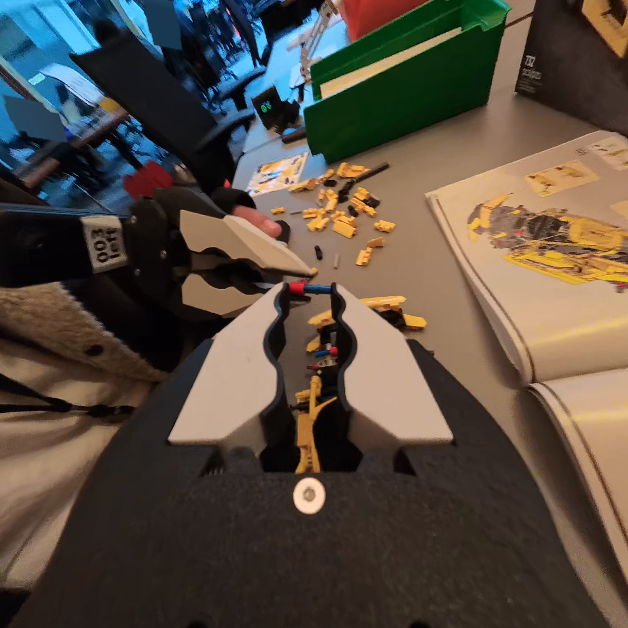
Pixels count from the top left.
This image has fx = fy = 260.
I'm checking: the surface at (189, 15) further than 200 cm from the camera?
Yes.
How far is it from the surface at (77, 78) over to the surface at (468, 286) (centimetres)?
455.8
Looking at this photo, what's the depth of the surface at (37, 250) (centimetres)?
15.0
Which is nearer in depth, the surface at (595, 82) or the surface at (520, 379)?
surface at (520, 379)
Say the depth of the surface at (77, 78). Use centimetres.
287.5
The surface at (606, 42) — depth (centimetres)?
26.7
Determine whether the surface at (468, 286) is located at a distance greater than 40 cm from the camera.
No.
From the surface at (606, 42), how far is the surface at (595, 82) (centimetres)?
3.3
